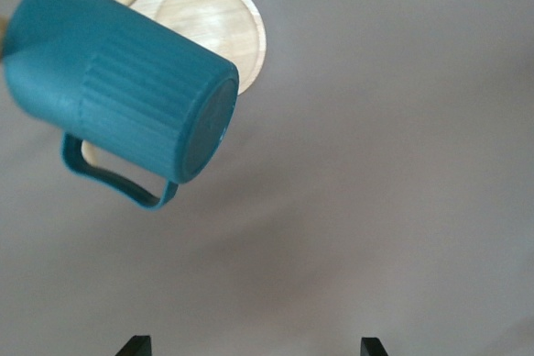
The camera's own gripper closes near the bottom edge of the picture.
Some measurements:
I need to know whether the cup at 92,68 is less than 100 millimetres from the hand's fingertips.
No
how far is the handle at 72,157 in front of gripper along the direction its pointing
About 0.069 metres
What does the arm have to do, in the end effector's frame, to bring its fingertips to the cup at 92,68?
0.075 metres to the left / 0.126 metres up / 0.007 metres forward
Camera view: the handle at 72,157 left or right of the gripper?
Left
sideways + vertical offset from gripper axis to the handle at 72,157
0.122 metres to the left / 0.090 metres up
